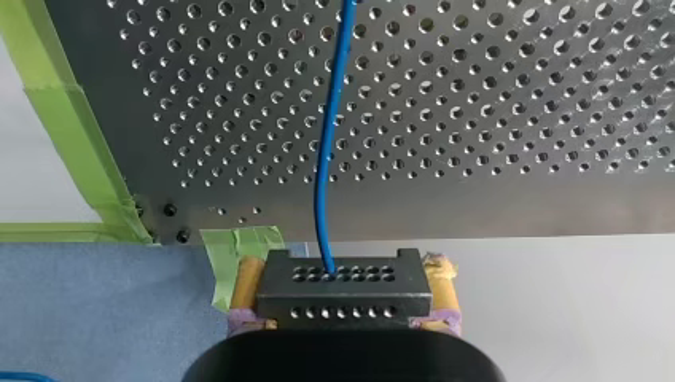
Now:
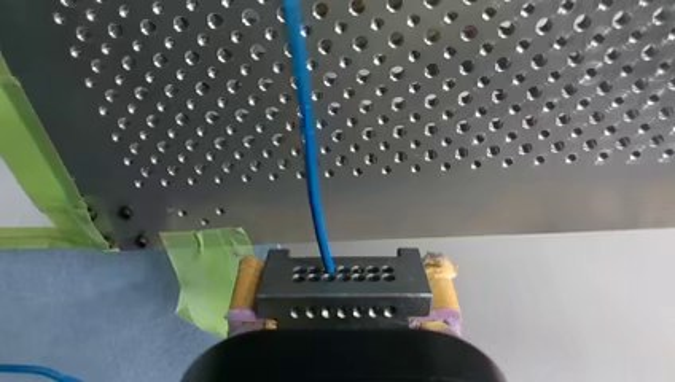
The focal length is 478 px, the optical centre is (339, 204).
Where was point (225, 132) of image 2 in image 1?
[266, 138]
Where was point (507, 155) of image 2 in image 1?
[524, 163]
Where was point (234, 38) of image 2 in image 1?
[281, 55]
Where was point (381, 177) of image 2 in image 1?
[407, 181]
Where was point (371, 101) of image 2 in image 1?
[401, 111]
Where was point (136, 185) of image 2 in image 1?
[181, 185]
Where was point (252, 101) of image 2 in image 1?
[292, 110]
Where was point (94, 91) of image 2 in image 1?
[150, 99]
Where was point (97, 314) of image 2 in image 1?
[135, 305]
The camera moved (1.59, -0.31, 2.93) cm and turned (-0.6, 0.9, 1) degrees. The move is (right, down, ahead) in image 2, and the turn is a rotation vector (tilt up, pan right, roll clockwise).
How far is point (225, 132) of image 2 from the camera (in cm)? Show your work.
Match in image 1: (266, 138)
Lens distortion: small
With the camera's turn undone = (266, 138) rotated by (0.6, -0.9, -1) degrees = (257, 134)
Parallax in x = 257 − 225 = 32 px
Pixels from centre = 257 − 339 = -82 px
Depth = (focal length × move right − pixels from centre × move ahead) / parallax = (478 × 1.59 − (-82) × 2.93) / 32 = (760.02 − (-240.26)) / 32 = 1000.28 / 32 = 31.3 cm
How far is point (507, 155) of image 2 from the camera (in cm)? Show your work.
Match in image 1: (524, 163)
Lens distortion: small
With the camera's turn undone = (524, 163) rotated by (0.6, -0.9, -1) degrees = (515, 155)
Parallax in x = 515 − 507 = 8 px, too small to triangulate
Estimated depth ≈ 31.5 cm
